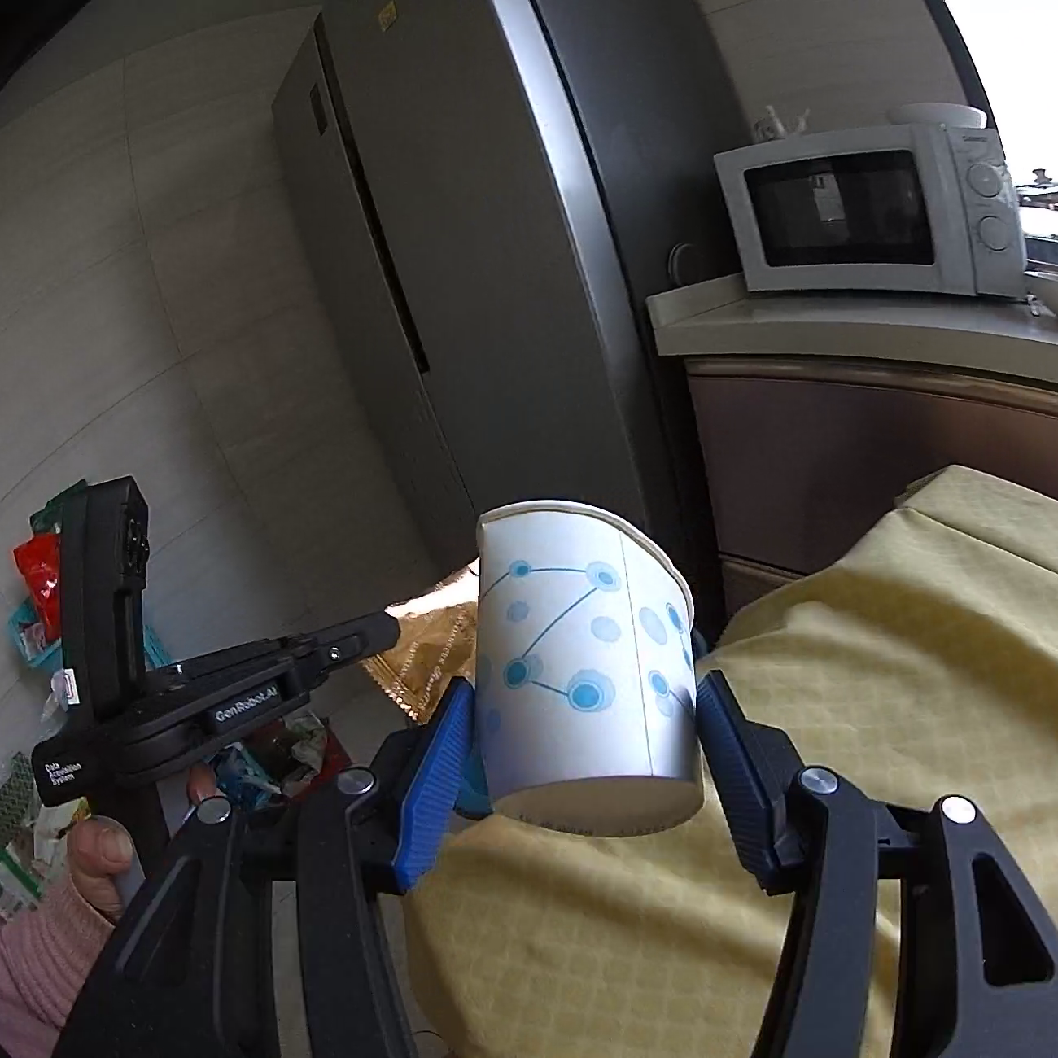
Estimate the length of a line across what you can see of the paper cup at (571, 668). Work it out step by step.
Real size: about 5.2 cm
Edge pixels: (475, 674), (692, 662)
Size in the image = sqrt((692 - 475)^2 + (674 - 662)^2) = 217 px
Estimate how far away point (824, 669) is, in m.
0.212
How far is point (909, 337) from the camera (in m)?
0.395
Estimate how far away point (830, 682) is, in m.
0.206
